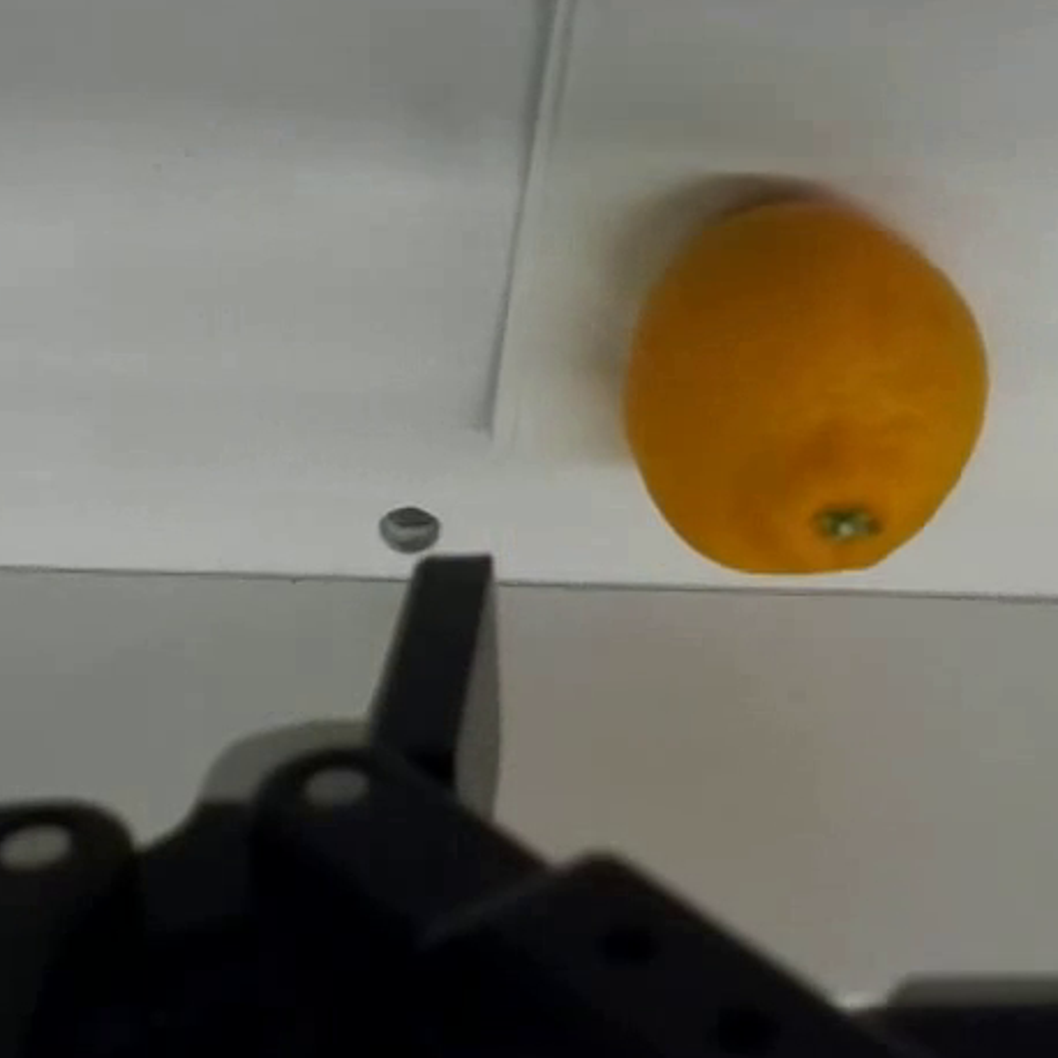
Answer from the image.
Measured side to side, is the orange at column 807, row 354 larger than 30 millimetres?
Yes

